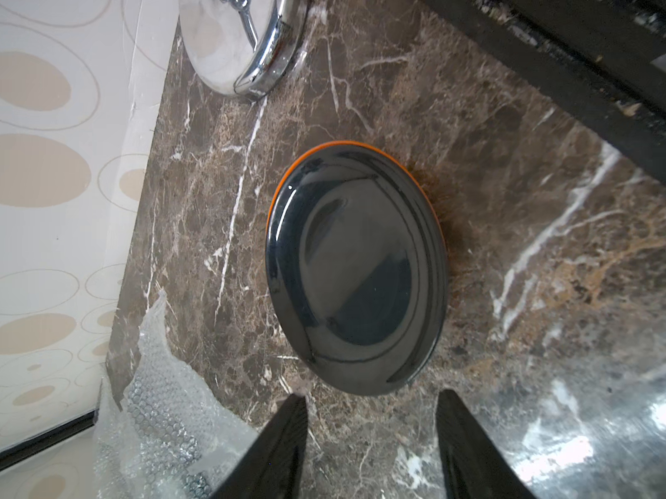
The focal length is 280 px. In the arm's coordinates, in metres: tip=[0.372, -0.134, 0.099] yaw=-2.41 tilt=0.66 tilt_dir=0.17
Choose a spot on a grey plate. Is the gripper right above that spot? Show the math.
Grey plate: at (358, 275)
Spot straight below the gripper: (438, 336)
Gap right in the picture ≈ -0.061 m
Gap up in the picture ≈ 0.019 m
Picture right, in the arm's axes = (cos(yaw), sin(yaw)) = (cos(-2.41), sin(-2.41)) = (-0.744, -0.668)
Picture up, in the arm's axes = (-sin(yaw), cos(yaw)) = (0.668, -0.744)
Move = gap right × picture right + gap up × picture up = -0.061 × (-0.744, -0.668) + 0.019 × (0.668, -0.744) = (0.058, 0.027) m
New position = tip + move = (0.372, -0.134) + (0.058, 0.027) = (0.430, -0.107) m
Distance to move = √(0.058² + 0.027²) = 0.064 m
Lined up (within 0.02 m)? 0.064 ≥ 0.02, so no
